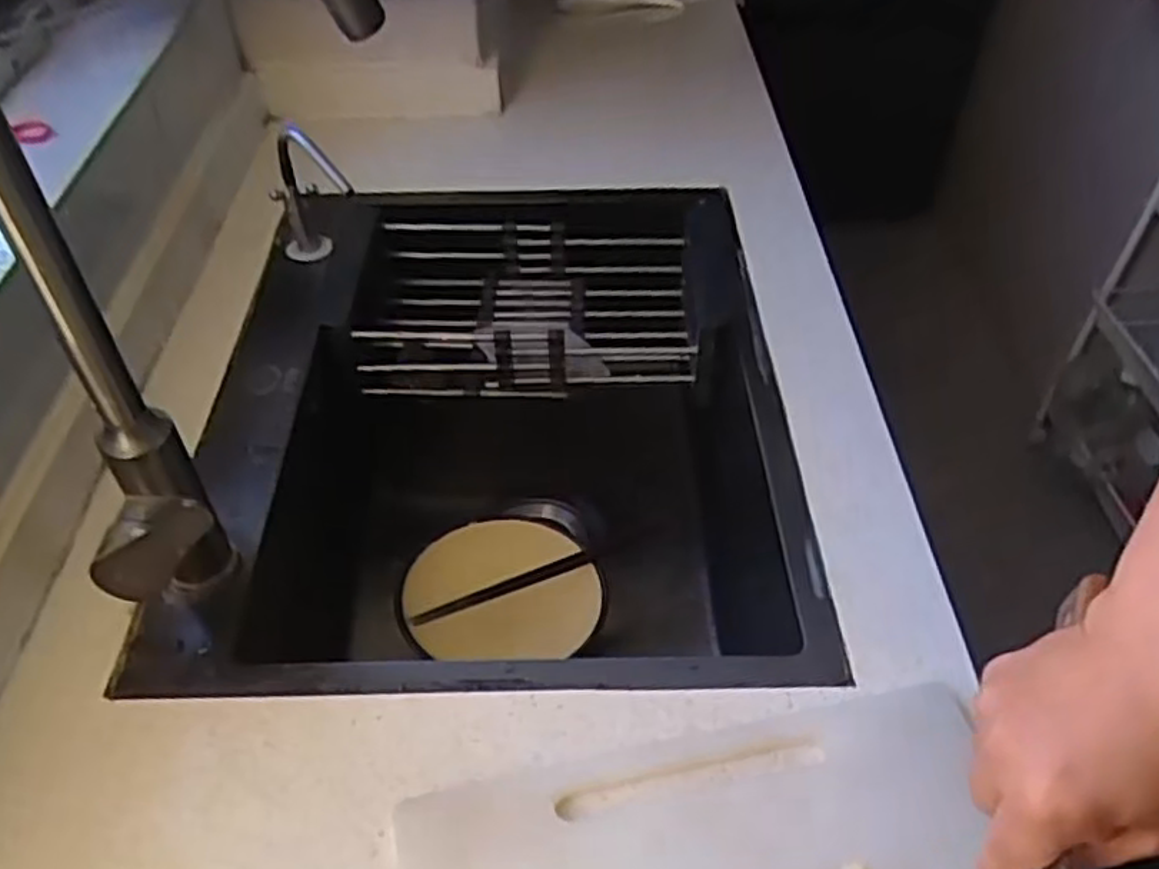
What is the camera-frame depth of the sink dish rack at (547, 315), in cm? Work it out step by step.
Edge pixels: (350, 341), (698, 343)
True span parallel to the image plane ≈ 34.1 cm
Apparent span = √((698 - 350)² + (343 - 341)²) = 348 px
Focal length ≈ 900 px
Depth = focal length × true span / apparent span = 900 × 34.1 / 348 = 88.2 cm
